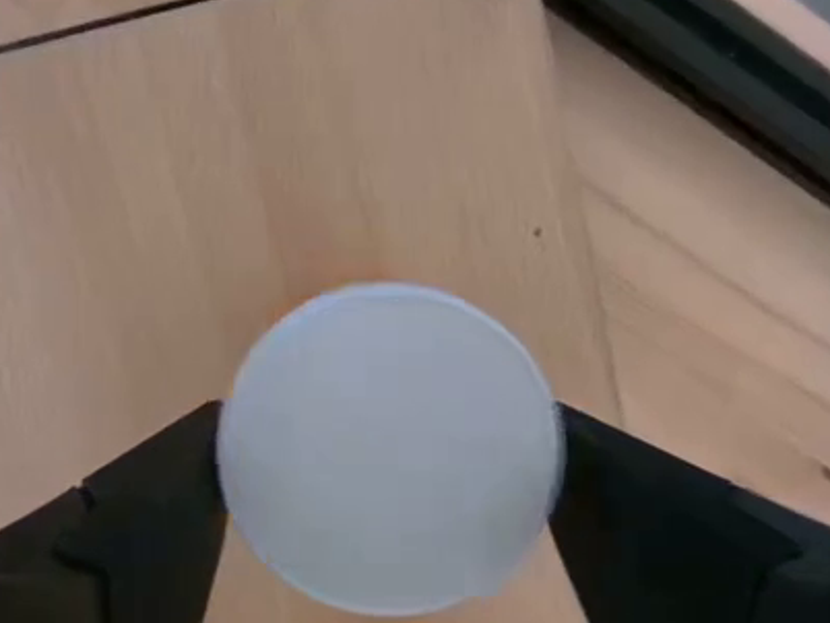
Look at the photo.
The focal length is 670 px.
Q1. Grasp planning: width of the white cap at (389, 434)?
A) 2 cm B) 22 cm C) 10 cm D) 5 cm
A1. D

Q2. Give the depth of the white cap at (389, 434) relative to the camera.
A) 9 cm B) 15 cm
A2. A

